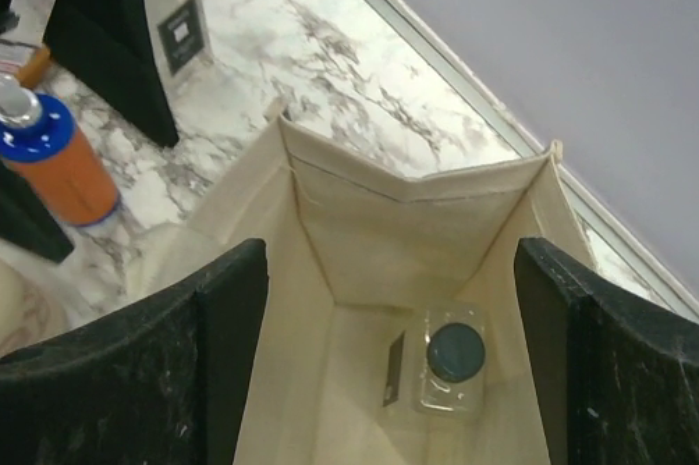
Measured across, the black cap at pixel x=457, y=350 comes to 4 cm.
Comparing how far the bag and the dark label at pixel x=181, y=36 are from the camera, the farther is the dark label.
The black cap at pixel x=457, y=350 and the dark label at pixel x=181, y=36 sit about 39 cm from each other.
